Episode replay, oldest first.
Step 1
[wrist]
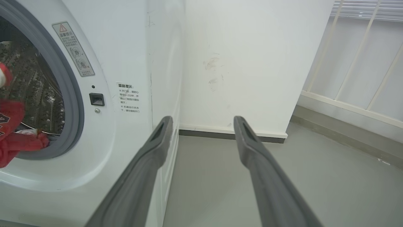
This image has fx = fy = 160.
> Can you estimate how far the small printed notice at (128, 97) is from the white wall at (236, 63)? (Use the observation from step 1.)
Approx. 27.6 inches.
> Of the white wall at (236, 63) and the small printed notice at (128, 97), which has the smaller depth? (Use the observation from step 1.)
The small printed notice.
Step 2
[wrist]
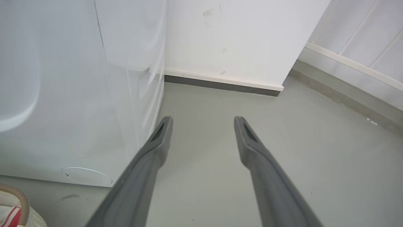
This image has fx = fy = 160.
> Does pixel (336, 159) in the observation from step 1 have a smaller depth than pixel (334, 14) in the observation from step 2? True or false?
True.
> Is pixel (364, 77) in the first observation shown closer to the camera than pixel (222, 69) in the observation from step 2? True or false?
False.
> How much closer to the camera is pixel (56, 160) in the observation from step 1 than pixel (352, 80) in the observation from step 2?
31.2 inches.
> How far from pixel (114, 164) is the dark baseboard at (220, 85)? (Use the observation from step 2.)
Approx. 27.7 inches.
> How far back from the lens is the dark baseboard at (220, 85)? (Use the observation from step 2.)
Approx. 35.8 inches.
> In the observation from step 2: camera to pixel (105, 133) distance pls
Approx. 10.3 inches.
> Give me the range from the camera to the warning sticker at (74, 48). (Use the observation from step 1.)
Approx. 9.2 inches.
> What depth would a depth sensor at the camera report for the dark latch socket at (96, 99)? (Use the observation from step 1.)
Approx. 10.7 inches.
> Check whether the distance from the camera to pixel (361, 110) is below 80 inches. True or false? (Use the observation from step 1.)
True.
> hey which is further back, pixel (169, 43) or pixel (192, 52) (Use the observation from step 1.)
Pixel (192, 52).
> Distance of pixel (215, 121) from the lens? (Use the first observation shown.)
Approx. 38.8 inches.
